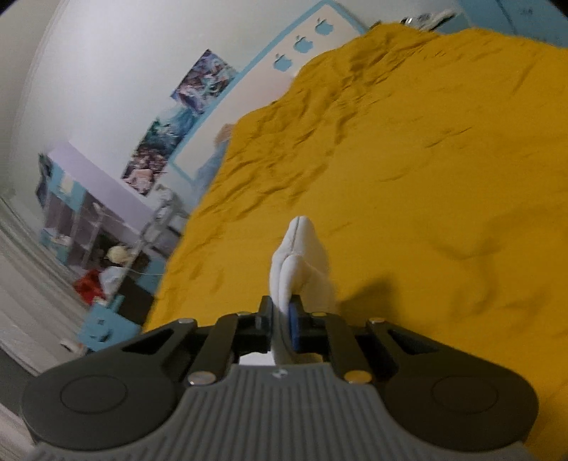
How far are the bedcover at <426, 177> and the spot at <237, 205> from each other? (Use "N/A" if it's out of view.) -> about 77.7 centimeters
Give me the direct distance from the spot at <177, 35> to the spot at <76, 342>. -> about 271.3 centimeters
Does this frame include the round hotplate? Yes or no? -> no
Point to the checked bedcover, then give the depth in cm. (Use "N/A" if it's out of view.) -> N/A
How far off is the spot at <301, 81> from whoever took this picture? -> about 104.5 centimeters
